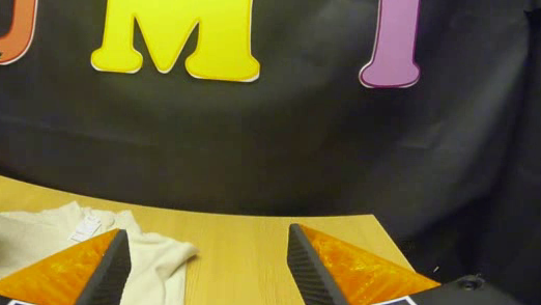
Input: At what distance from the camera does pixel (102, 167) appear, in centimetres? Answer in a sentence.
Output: Along the camera's viewing axis, pixel (102, 167) is 72.2 cm out.
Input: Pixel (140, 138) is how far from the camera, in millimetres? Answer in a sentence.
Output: In this image, the depth of pixel (140, 138) is roughly 701 mm.
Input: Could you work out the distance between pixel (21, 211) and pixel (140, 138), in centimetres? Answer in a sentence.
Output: distance from pixel (21, 211) to pixel (140, 138) is roughly 35.4 cm
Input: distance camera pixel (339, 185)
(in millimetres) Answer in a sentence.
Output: Seen from the camera, pixel (339, 185) lies at a depth of 807 mm.
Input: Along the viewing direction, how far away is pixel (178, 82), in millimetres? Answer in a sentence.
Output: Pixel (178, 82) has a depth from the camera of 654 mm.
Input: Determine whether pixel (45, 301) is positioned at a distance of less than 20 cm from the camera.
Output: yes
